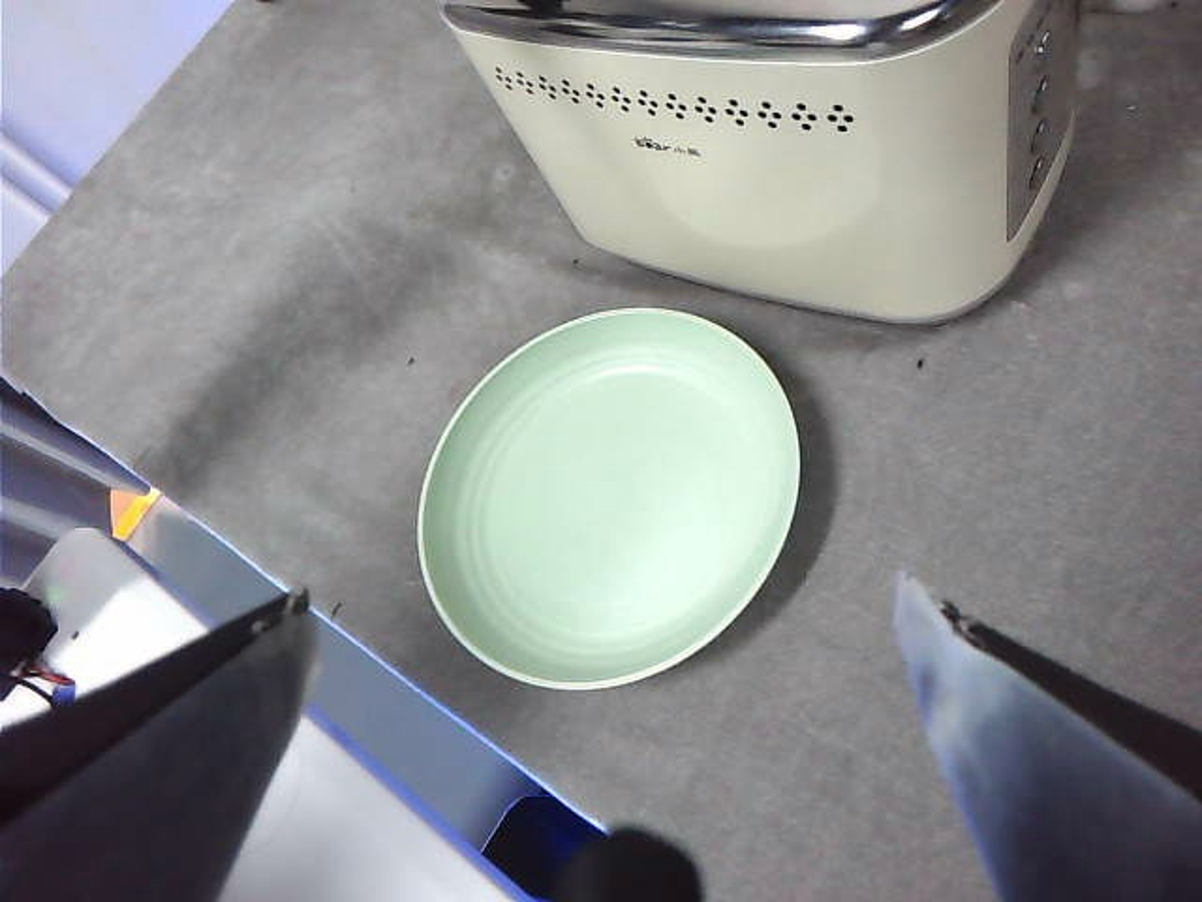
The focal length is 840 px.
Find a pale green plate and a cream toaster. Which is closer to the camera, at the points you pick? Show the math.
Pale green plate: pixel (611, 487), depth ≈ 43.1 cm
Cream toaster: pixel (832, 155), depth ≈ 31.2 cm
Comparison: 31.2 < 43.1
Answer: cream toaster
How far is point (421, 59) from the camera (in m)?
0.672
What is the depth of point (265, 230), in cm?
64.8
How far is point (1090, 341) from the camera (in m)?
0.377
